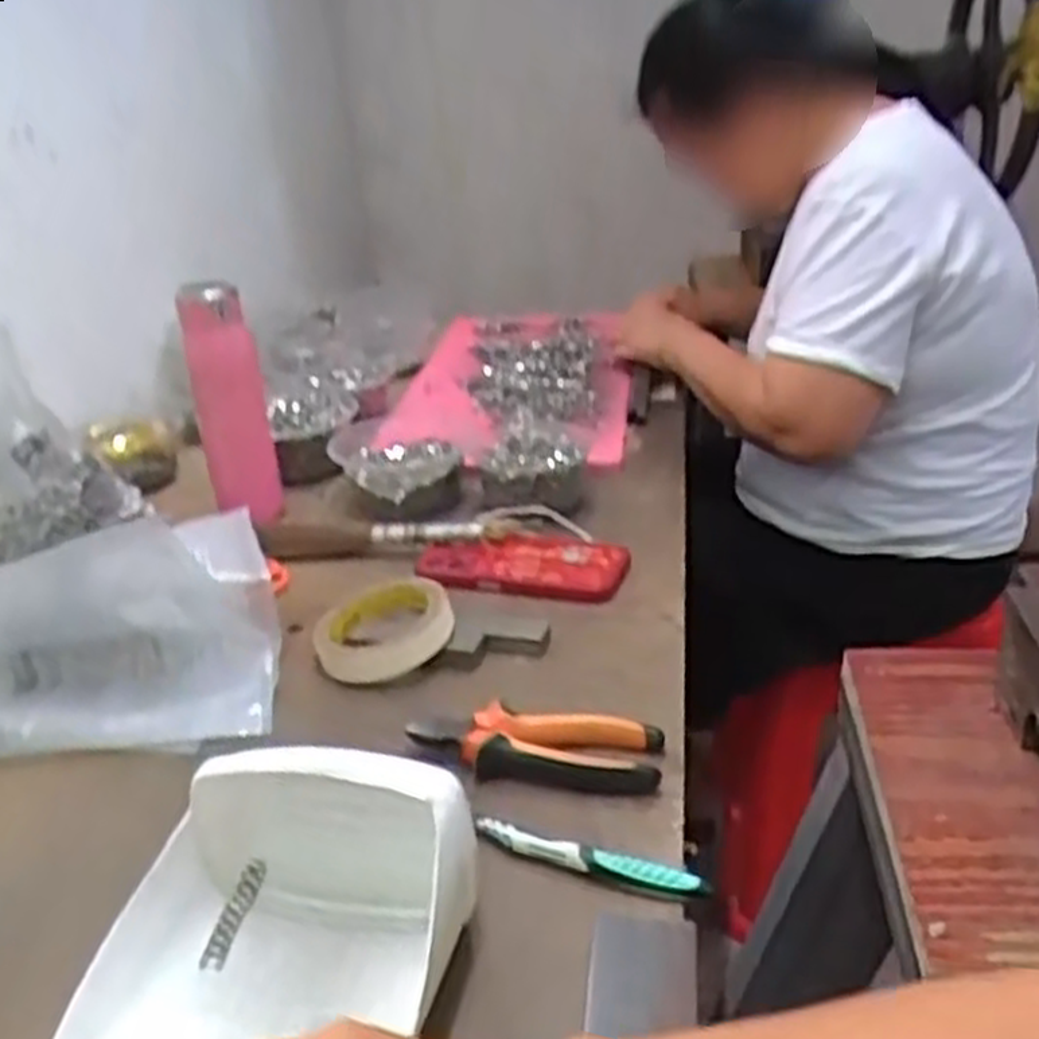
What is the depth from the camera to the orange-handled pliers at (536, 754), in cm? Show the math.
Edges: (406, 734), (658, 767)
Real size parallel to the image plane ≈ 15.2 cm
Apparent size = sqrt((658 - 406)^2 + (767 - 734)^2) = 254 px
Focal length ≈ 1050 px
Depth = focal length * real size / apparent size = 1050 * 15.2 / 254 = 62.8 cm
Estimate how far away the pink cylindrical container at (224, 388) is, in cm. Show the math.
Edges: (213, 281), (257, 525)
Real size parallel to the image plane ≈ 22.5 cm
Apparent size = sqrt((257 - 213)^2 + (525 - 281)^2) = 248 px
Depth = focal length * real size / apparent size = 1050 * 22.5 / 248 = 95.3 cm
